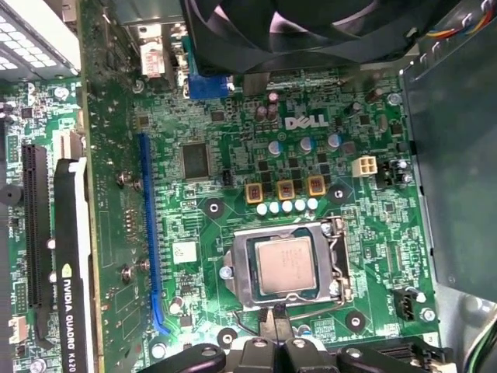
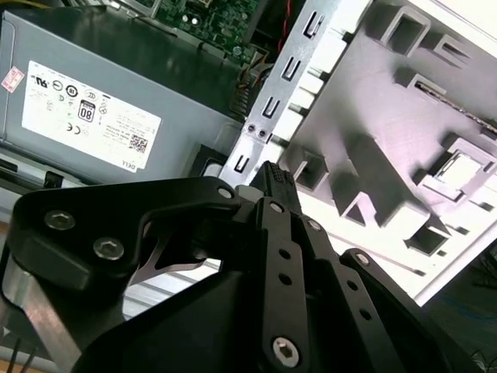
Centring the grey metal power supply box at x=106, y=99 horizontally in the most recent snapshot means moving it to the right.
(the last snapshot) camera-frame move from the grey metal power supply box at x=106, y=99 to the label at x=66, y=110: 2.6 centimetres left, 0.5 centimetres down and 0.4 centimetres forward
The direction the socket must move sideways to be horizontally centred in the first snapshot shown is left.
